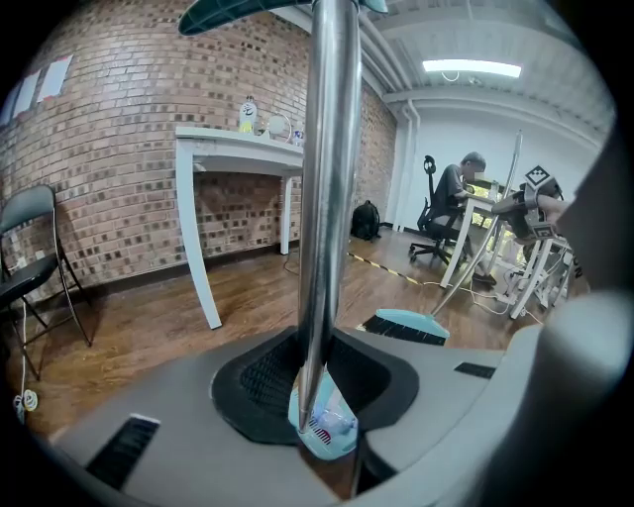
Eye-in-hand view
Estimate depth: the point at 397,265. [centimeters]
134.0cm

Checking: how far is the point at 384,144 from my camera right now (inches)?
89.2in

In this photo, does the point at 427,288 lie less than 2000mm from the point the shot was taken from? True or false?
true

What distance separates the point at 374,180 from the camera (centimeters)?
234.2cm

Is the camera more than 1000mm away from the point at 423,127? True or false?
true

